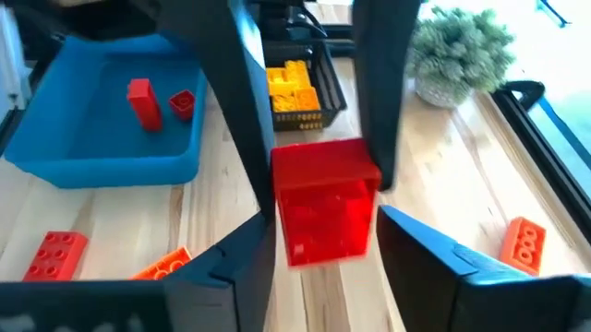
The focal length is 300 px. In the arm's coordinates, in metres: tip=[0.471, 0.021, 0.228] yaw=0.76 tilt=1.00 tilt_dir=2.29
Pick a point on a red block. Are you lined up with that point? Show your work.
Red block: at (325, 171)
Spot straight below the gripper: (330, 217)
Gap right in the picture ≈ -0.005 m
Gap up in the picture ≈ 0.003 m
Picture right, in the arm's axes = (cos(yaw), sin(yaw)) = (cos(0.76), sin(0.76)) = (0.725, 0.689)
Picture up, in the arm's axes = (-sin(yaw), cos(yaw)) = (-0.689, 0.725)
Move = gap right · picture right + gap up · picture up = -0.005 · (0.725, 0.689) + 0.003 · (-0.689, 0.725) = (-0.006, -0.001) m
Target = tip + move = (0.471, 0.021) + (-0.006, -0.001) = (0.465, 0.020) m
Length of the move = √((-0.006)² + (-0.001)²) = 0.006 m
Lined up (within 0.02 m)? 0.006 < 0.02, so yes
